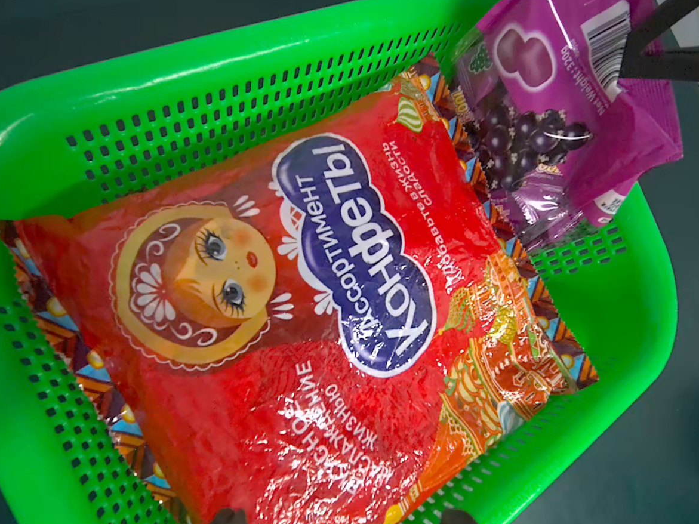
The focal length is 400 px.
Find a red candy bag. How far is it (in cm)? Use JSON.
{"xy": [292, 299], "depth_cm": 18.2}
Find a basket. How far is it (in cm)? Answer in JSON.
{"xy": [101, 130], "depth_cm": 18.8}
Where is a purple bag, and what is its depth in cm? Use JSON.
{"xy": [570, 128], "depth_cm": 22.4}
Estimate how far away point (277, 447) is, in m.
0.171
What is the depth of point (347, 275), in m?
0.194
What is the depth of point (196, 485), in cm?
16.6
